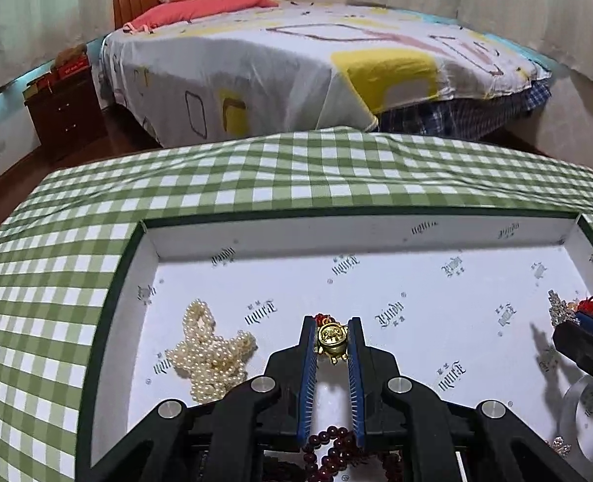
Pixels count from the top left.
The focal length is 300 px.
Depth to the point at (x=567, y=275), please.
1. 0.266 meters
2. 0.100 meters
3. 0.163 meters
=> 3
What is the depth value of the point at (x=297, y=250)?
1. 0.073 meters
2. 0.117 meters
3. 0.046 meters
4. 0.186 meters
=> 4
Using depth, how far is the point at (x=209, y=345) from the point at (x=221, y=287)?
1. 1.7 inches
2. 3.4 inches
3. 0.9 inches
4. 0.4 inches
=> 1
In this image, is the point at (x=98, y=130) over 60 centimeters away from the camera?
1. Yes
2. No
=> 1
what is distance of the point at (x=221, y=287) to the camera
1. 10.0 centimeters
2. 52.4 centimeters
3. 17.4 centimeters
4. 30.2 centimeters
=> 3
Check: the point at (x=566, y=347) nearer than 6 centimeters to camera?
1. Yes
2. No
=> 2
